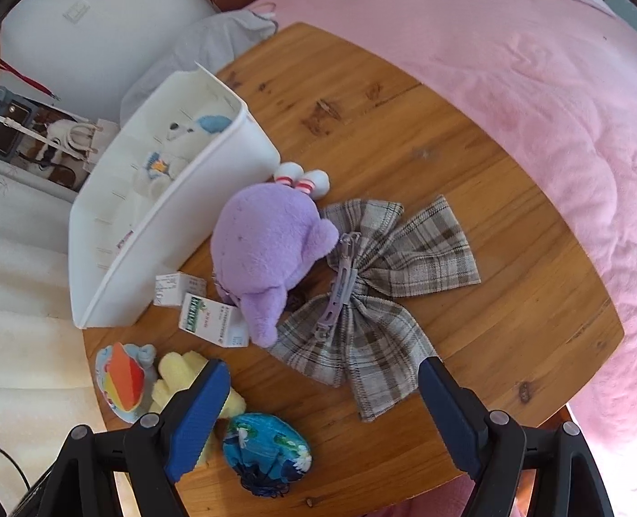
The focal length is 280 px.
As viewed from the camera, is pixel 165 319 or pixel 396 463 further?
pixel 165 319

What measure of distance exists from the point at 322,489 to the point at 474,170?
314 mm

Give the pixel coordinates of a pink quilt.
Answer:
[524,80]

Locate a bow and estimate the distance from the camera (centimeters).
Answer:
(365, 283), 19.3 centimeters

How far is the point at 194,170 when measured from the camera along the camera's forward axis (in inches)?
7.99

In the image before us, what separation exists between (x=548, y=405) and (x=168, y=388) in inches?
12.33

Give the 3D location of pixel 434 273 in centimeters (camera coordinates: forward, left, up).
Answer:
(18.6, -8.2, -1.0)

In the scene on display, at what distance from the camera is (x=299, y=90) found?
1.037ft

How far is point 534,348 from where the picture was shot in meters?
0.15

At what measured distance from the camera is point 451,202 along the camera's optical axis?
21.0 centimetres

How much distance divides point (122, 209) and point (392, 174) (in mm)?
406

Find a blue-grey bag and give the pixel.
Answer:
[0,124]

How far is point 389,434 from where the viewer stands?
183mm

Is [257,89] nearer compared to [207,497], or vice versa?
[207,497]

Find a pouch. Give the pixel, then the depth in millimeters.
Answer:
[266, 449], 174 millimeters

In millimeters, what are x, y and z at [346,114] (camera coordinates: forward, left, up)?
(276, -29, 157)

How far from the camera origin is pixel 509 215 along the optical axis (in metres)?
0.19

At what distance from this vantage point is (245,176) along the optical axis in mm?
240

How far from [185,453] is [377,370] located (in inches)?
5.34

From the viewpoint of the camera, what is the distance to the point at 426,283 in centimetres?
18.6

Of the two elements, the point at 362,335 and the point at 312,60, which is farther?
the point at 312,60
